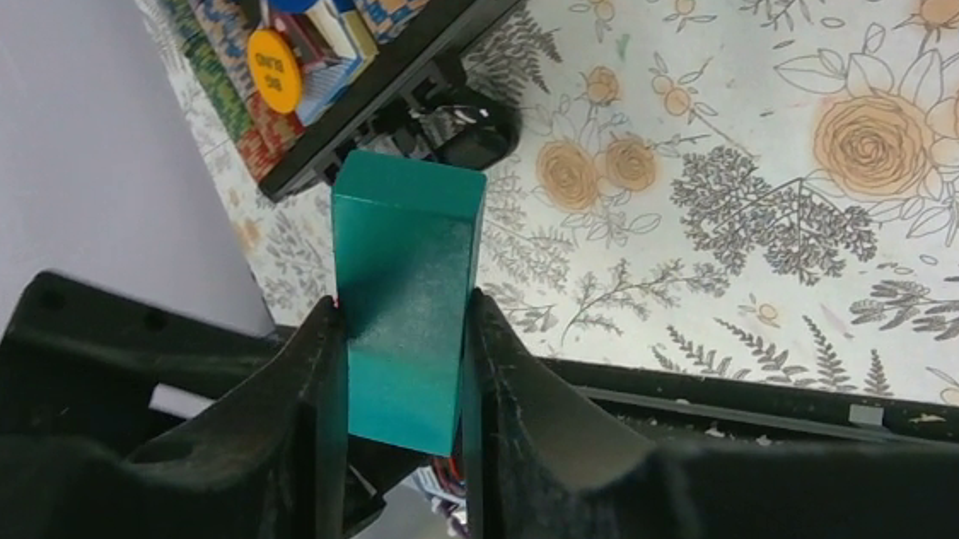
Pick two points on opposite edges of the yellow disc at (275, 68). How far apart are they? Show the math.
Real span: about 4.9 cm
Endpoints: (261, 27), (290, 113)
Span in pixels = sqrt((290 - 261)^2 + (113 - 27)^2) = 91 px
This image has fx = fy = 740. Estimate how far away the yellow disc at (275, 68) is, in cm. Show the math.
Depth = focal length * real span / span in pixels = 740 * 4.9 / 91 = 39.8 cm
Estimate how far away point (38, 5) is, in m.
0.743
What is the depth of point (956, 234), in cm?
25.6
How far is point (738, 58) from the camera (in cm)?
29.1
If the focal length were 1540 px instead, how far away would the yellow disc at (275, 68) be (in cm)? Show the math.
Depth = focal length * real span / span in pixels = 1540 * 4.9 / 91 = 82.9 cm
